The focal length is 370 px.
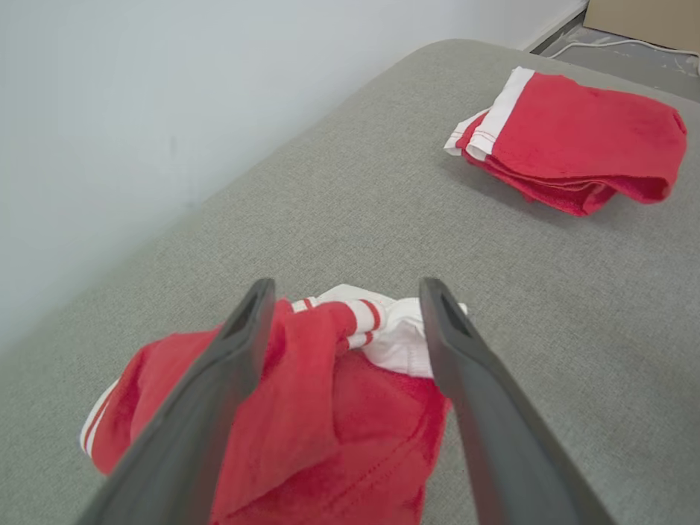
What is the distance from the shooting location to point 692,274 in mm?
273

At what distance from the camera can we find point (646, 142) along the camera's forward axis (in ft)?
0.924

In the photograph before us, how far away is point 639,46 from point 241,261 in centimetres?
146.5

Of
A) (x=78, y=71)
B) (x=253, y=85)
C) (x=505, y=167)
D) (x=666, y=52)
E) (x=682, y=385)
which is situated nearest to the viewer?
(x=682, y=385)

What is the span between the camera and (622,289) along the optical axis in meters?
0.268

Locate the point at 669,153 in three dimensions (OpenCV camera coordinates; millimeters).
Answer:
(238, -81, 266)

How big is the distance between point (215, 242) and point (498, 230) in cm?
25.7

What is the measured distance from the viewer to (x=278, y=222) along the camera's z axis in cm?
34.8

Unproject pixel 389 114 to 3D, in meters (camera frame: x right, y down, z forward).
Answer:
(0.047, -0.178, 0.434)

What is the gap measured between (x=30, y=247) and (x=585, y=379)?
0.570 m

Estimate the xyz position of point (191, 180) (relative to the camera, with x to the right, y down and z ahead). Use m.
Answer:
(-0.228, -0.118, 0.517)

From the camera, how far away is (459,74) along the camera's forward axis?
1.575 feet

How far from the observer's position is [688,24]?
975 mm

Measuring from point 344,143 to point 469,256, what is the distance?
0.205 metres

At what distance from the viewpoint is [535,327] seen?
0.255m

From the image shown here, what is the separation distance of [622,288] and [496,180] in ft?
0.434

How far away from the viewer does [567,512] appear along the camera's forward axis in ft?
0.162

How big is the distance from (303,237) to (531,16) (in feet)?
3.401

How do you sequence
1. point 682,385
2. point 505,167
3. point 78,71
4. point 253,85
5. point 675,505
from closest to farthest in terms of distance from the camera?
1. point 675,505
2. point 682,385
3. point 505,167
4. point 78,71
5. point 253,85

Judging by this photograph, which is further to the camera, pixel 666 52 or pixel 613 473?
pixel 666 52

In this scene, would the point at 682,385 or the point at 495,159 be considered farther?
the point at 495,159

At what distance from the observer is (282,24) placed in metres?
0.488

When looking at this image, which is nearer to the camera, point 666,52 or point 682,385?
point 682,385
